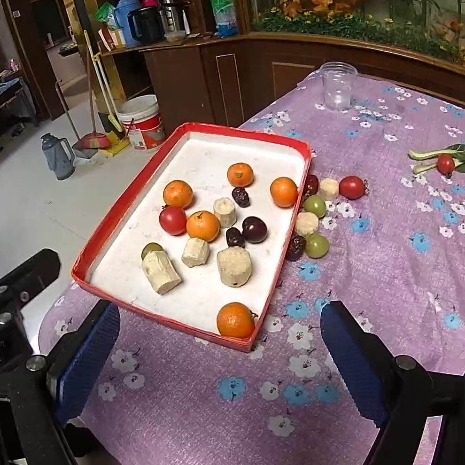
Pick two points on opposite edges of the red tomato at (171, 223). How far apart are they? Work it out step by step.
Real size ~ 3.3 cm
Endpoints: (170, 235), (174, 206)
Size in pixels = sqrt((174 - 170)**2 + (235 - 206)**2) = 29 px
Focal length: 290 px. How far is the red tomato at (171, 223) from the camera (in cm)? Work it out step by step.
Depth = focal length * real size / size in pixels = 290 * 3.3 / 29 = 33.0 cm
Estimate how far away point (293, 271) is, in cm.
29.1
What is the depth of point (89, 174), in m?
1.921
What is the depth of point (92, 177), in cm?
188.2
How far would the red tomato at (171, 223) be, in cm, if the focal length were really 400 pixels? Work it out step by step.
Depth = focal length * real size / size in pixels = 400 * 3.3 / 29 = 45.5 cm
